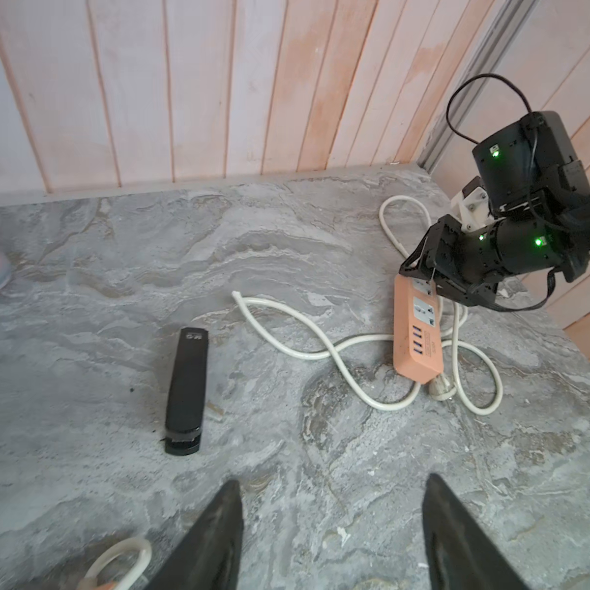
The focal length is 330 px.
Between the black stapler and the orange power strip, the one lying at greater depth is the orange power strip.
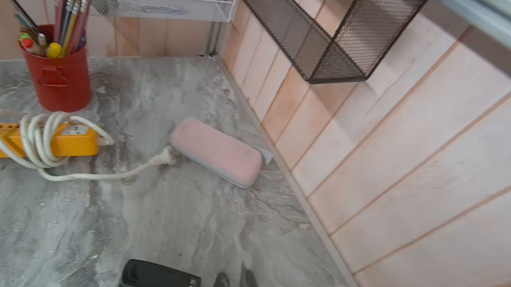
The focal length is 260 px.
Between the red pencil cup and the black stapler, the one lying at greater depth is the red pencil cup.
